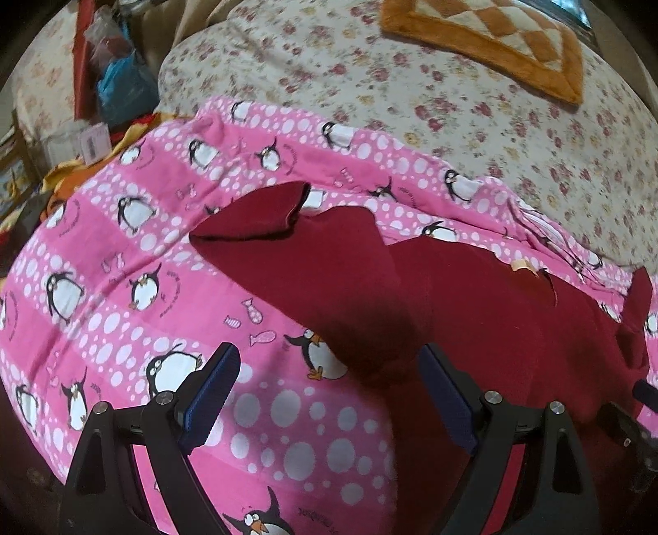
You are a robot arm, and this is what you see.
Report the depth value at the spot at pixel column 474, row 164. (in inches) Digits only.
12.2

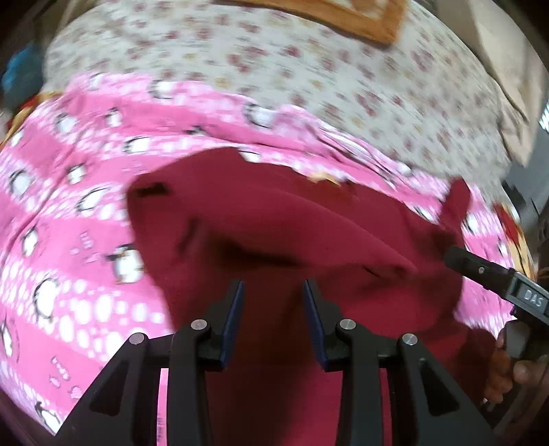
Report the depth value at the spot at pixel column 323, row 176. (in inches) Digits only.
12.7

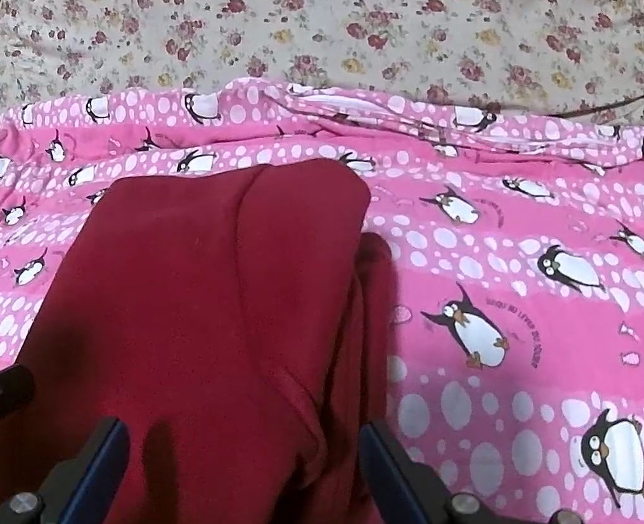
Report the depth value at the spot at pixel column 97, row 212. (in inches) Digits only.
9.3

